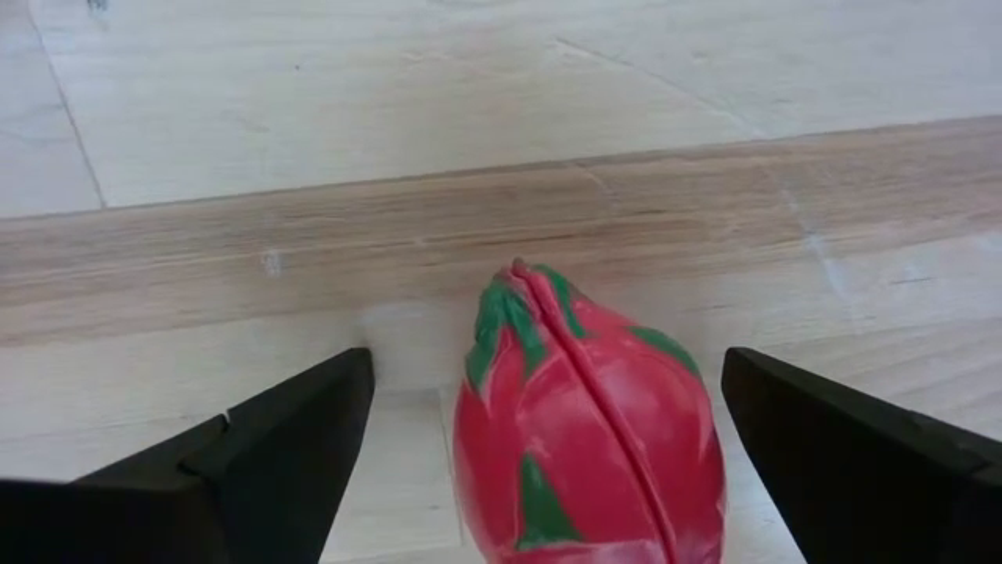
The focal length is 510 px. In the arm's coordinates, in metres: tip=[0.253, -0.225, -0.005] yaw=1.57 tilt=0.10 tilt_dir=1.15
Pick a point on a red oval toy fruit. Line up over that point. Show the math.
Red oval toy fruit: pixel (589, 461)
Where the gripper would land: (552, 375)
Offset right in the picture ≈ -0.002 m
Offset up in the picture ≈ 0.009 m, ignoring height (the point only appears below the landing spot because of the viewpoint)
Picture right, in the arm's axes = (cos(yaw), sin(yaw)) = (cos(1.57), sin(1.57)) = (0.001, 1.000)
Picture up, in the arm's axes = (-sin(yaw), cos(yaw)) = (-1.000, 0.001)
Move = offset right × picture right + offset up × picture up = -0.002 × (0.001, 1.000) + 0.009 × (-1.000, 0.001) = (-0.009, -0.002) m
Target = tip + move = (0.253, -0.225) + (-0.009, -0.002) = (0.244, -0.227) m
Distance to move = √((-0.009)² + (-0.002)²) = 0.009 m
Lined up before the move (within 0.02 m)? 0.009 < 0.02, so yes
